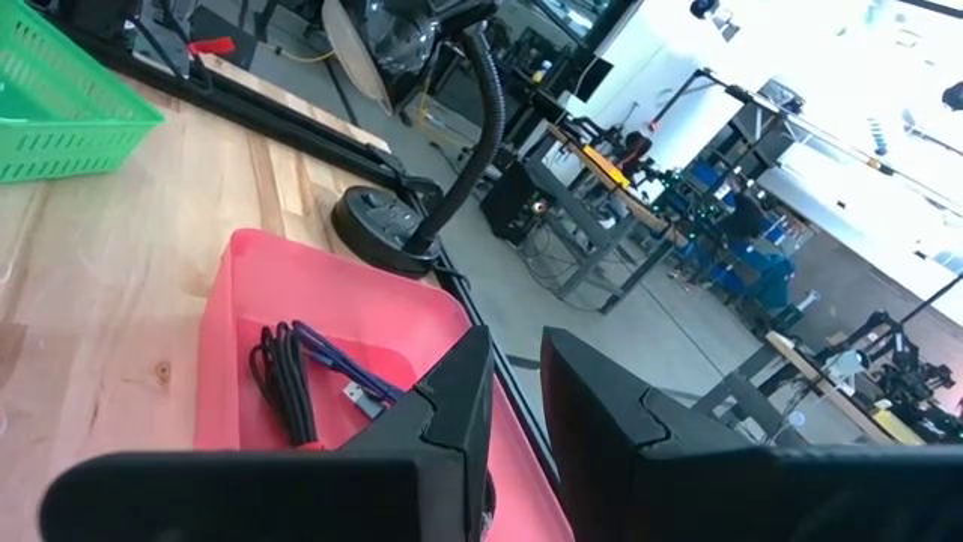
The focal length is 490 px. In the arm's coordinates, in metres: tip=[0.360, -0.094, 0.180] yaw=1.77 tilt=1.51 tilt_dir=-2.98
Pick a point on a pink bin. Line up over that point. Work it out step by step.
Pink bin: at (393, 321)
Where the gripper would land: below the picture
Gap right in the picture ≈ 0.012 m
Gap up in the picture ≈ 0.257 m
Picture right, in the arm's axes = (cos(yaw), sin(yaw)) = (cos(1.77), sin(1.77)) = (-0.198, 0.980)
Picture up, in the arm's axes = (-sin(yaw), cos(yaw)) = (-0.980, -0.198)
Move = gap right · picture right + gap up · picture up = 0.012 · (-0.198, 0.980) + 0.257 · (-0.980, -0.198) = (-0.254, -0.039) m
Target = tip + move = (0.360, -0.094) + (-0.254, -0.039) = (0.106, -0.133) m
Distance to move = √((-0.254)² + (-0.039)²) = 0.257 m
Lined up before moving (within 0.02 m)? 0.257 ≥ 0.02, so no
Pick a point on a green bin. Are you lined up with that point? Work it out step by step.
Green bin: at (92, 128)
Where the gripper would land: below the picture
Gap right in the picture ≈ -0.227 m
Gap up in the picture ≈ 0.233 m
Picture right, in the arm's axes = (cos(yaw), sin(yaw)) = (cos(1.77), sin(1.77)) = (-0.198, 0.980)
Picture up, in the arm's axes = (-sin(yaw), cos(yaw)) = (-0.980, -0.198)
Move = gap right · picture right + gap up · picture up = -0.227 · (-0.198, 0.980) + 0.233 · (-0.980, -0.198) = (-0.183, -0.269) m
Target = tip + move = (0.360, -0.094) + (-0.183, -0.269) = (0.177, -0.363) m
Distance to move = √((-0.183)² + (-0.269)²) = 0.325 m
Lined up (within 0.02 m)? 0.325 ≥ 0.02, so no
